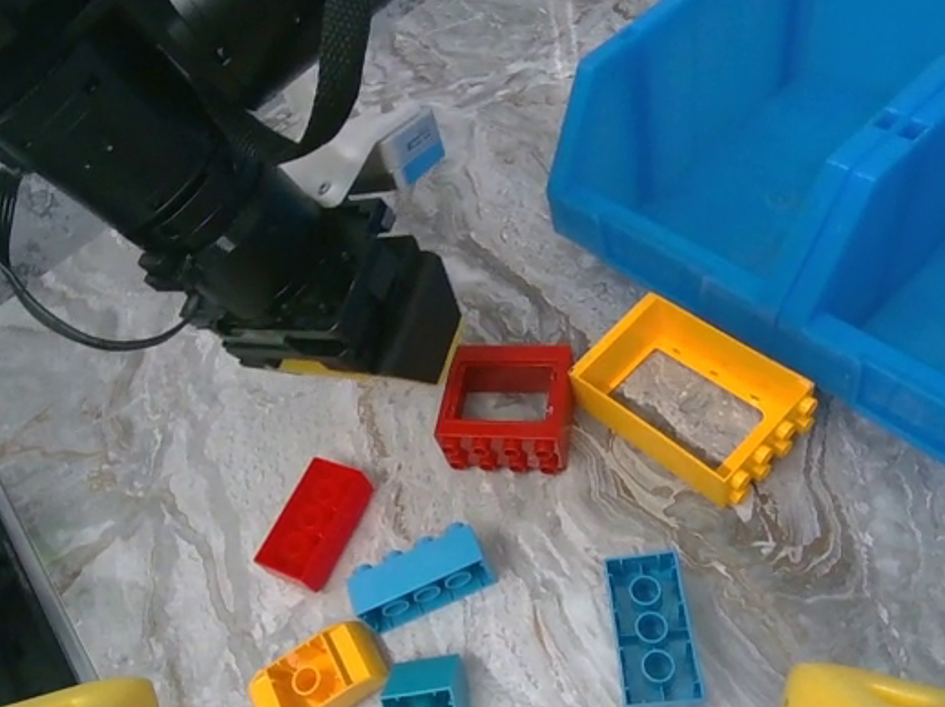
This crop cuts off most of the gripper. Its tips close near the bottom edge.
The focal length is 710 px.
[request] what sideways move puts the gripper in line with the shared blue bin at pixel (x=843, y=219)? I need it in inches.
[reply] right by 6.1
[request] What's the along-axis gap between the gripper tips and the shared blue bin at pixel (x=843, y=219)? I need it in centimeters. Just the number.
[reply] 22.6
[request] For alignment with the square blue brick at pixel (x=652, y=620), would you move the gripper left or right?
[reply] right
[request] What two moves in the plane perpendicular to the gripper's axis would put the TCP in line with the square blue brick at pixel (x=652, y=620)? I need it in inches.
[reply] right by 3.1 / down by 5.0
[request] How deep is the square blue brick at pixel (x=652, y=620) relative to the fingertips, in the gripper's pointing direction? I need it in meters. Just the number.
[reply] 0.169
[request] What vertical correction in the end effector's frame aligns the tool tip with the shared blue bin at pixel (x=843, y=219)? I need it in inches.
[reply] up by 1.1
